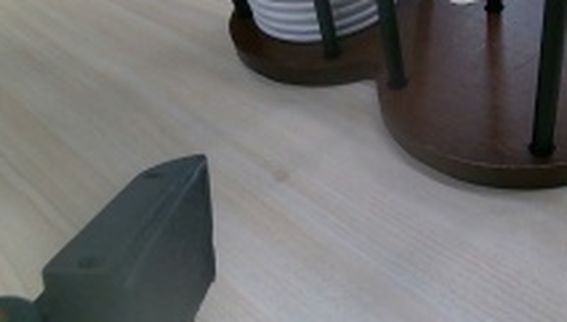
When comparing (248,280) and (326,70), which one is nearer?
(248,280)

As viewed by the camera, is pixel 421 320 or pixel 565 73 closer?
pixel 421 320

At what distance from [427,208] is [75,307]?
0.456ft

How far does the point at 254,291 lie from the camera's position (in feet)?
0.605

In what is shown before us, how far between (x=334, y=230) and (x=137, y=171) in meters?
0.091

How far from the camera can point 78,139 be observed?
267 millimetres

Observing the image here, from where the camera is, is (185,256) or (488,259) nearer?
(185,256)

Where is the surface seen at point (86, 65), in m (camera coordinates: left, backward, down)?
(0.101, -0.314, -0.050)

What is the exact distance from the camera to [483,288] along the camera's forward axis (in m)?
0.163

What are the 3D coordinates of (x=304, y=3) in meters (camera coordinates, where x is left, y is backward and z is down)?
(-0.010, -0.244, -0.066)

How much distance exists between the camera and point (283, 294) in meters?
0.181

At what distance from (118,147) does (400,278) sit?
13.9 centimetres

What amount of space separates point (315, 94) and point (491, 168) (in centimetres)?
9.2

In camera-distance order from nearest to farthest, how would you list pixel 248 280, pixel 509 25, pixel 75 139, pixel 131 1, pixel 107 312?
pixel 107 312 → pixel 248 280 → pixel 509 25 → pixel 75 139 → pixel 131 1

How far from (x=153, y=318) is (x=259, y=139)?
162 millimetres

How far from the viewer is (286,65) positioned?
0.252 meters

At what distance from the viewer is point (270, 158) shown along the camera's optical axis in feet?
0.747

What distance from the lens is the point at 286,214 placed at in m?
0.205

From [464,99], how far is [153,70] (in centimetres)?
15.9

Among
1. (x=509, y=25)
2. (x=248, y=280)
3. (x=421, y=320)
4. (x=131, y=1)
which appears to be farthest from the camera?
(x=131, y=1)

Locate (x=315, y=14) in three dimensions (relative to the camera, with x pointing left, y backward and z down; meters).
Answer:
(-0.014, -0.247, -0.063)

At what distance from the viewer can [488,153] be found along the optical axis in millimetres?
186

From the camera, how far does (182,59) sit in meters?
0.297
